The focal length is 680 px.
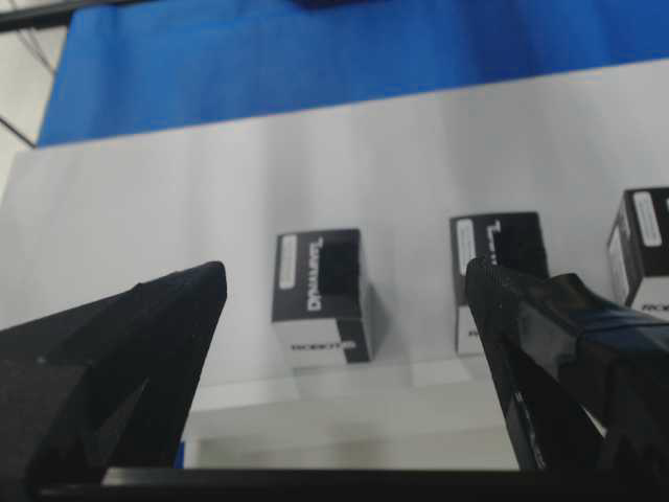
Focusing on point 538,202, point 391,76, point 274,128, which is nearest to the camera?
point 538,202

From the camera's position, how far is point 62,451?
8.2cm

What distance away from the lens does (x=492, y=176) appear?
458 mm

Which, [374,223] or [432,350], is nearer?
[432,350]

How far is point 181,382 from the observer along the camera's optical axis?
0.131 m

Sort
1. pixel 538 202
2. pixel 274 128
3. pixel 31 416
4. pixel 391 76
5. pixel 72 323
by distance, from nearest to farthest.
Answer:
1. pixel 31 416
2. pixel 72 323
3. pixel 538 202
4. pixel 274 128
5. pixel 391 76

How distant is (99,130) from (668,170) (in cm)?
51.0

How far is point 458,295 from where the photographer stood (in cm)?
35.2

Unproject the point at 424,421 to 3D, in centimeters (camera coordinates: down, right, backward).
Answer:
(10.2, 6.0, -43.0)

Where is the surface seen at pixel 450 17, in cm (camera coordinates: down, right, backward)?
(-24.3, 11.9, -67.8)

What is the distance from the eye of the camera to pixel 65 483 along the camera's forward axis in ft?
0.277

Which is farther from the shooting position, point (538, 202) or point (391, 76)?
point (391, 76)

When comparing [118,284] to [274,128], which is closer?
[118,284]

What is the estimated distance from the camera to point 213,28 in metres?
0.735

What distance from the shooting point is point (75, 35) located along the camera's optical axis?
764 mm

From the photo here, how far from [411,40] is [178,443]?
606mm

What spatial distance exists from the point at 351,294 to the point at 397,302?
64mm

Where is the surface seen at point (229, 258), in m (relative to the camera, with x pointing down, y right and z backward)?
(-0.001, -0.067, -0.448)

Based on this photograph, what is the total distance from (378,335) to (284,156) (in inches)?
6.50

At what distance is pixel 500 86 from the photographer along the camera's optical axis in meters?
0.507

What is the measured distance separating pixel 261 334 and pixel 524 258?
0.160 metres

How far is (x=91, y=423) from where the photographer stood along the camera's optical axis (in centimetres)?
9.1

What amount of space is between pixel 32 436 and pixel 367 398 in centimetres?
32.3
